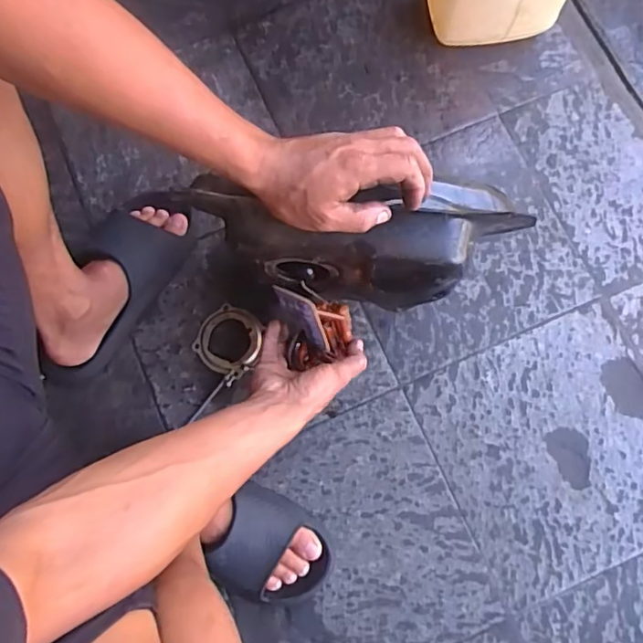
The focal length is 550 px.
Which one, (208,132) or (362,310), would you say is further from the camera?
(362,310)

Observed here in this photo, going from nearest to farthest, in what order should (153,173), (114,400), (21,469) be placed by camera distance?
(21,469)
(114,400)
(153,173)

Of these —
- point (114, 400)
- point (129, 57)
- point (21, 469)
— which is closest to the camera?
point (129, 57)

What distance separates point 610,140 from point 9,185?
2.450 ft

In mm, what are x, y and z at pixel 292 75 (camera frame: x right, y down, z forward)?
(-42, -358, 807)

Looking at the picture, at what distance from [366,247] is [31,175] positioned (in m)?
0.304

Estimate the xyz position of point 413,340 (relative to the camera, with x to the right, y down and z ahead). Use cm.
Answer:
(11.9, 2.4, 72.2)

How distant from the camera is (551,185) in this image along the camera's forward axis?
0.761m

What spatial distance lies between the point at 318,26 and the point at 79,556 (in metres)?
0.768

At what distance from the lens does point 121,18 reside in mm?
368

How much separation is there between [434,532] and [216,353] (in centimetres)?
35.0

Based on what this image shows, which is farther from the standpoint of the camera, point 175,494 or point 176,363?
point 176,363

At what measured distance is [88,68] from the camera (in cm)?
36.1

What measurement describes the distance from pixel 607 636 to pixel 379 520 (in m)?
0.289

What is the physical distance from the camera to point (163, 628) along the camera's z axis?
0.400 m

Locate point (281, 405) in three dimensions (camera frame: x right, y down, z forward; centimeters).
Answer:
(-3.9, 8.2, 54.0)

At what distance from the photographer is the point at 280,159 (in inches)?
17.38

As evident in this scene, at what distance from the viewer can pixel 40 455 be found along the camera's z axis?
1.604 ft

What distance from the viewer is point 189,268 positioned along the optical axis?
0.752m

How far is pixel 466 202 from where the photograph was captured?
0.497 m

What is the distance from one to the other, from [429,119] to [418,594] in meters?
0.623

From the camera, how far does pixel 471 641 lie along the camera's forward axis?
0.642 m

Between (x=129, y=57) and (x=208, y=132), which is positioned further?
(x=208, y=132)
